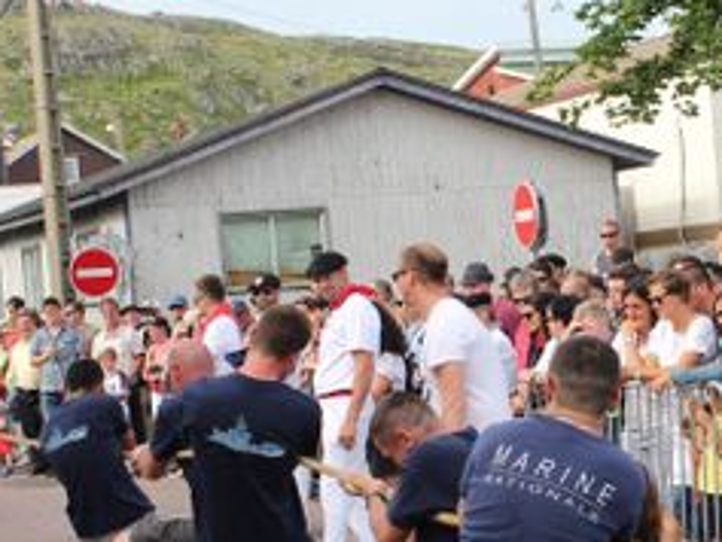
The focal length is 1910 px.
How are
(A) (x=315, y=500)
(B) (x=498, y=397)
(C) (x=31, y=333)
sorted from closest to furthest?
1. (B) (x=498, y=397)
2. (A) (x=315, y=500)
3. (C) (x=31, y=333)

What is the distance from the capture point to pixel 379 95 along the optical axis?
3221 cm

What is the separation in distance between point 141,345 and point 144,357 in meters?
0.65

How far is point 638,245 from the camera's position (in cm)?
3751

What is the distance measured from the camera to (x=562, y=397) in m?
5.55

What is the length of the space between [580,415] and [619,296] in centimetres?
793

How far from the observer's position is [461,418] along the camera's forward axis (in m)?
9.92

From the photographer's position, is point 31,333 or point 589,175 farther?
point 589,175

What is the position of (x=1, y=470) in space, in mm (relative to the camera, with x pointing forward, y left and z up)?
(23973, 4409, -2471)

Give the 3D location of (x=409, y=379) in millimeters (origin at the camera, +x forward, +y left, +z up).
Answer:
(12241, -312, -693)

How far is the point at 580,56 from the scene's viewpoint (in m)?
28.5

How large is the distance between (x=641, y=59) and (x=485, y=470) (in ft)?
83.2

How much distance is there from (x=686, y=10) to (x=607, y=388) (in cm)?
2334

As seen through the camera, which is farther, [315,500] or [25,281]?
[25,281]

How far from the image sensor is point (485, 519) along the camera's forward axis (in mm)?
5495

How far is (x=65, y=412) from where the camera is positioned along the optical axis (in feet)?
32.3

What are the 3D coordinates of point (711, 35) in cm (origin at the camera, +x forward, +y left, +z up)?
(2771, -511, 346)

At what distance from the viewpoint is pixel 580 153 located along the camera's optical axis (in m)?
32.7

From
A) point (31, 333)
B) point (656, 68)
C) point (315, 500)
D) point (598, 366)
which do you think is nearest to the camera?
point (598, 366)

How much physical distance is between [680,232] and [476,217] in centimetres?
507

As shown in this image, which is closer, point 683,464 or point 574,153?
point 683,464

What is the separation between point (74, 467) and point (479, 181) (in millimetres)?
23136

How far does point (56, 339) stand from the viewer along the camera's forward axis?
75.3ft
